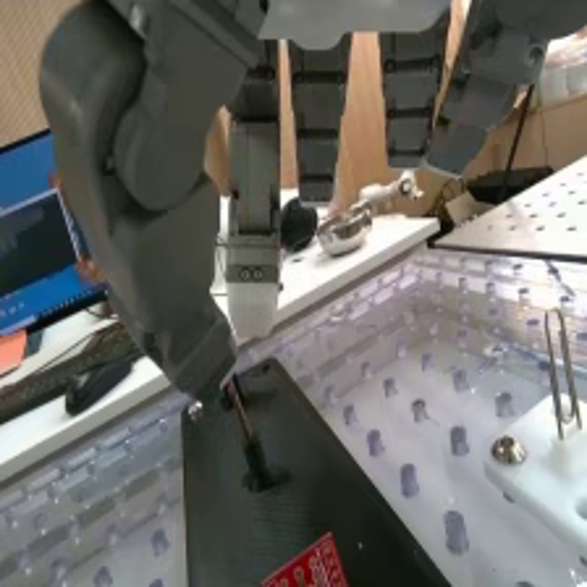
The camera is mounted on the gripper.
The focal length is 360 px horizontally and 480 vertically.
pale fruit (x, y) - no pale fruit in this image
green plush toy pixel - not in the image
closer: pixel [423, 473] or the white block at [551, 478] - the white block at [551, 478]
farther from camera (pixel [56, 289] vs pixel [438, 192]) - pixel [438, 192]
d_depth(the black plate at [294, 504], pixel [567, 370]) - 3 cm
